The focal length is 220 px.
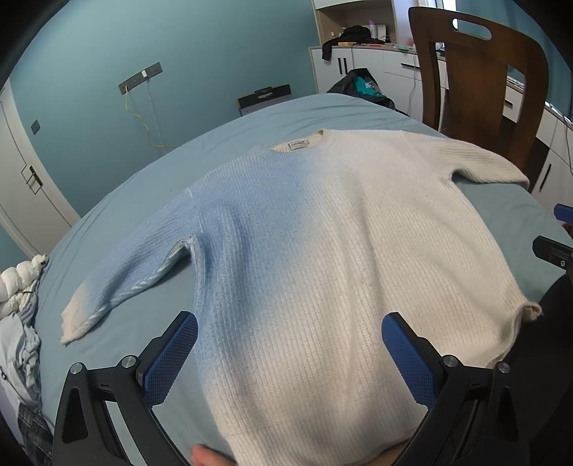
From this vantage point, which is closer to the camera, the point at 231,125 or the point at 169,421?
the point at 169,421

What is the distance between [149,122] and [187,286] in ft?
5.49

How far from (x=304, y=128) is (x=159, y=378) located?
67.9cm

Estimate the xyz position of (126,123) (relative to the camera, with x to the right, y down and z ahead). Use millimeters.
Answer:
(-1261, -967, 1172)

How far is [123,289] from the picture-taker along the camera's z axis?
355 millimetres

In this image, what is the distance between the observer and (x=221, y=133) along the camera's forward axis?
0.73 meters

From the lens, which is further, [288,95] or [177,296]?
[288,95]

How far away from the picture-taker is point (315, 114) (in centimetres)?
65.9

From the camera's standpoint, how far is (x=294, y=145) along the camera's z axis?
50.5 cm

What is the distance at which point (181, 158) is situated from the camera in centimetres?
68.0

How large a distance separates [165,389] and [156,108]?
189.0 cm

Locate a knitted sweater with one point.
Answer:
(322, 251)

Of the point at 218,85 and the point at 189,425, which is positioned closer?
the point at 189,425

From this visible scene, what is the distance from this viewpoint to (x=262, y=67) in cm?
138.9

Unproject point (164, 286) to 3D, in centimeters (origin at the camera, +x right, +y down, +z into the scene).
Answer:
(-22.1, 6.9, 34.9)

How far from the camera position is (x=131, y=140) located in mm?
1284

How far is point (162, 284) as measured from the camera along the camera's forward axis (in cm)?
35.3

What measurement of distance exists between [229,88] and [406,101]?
133.2 centimetres
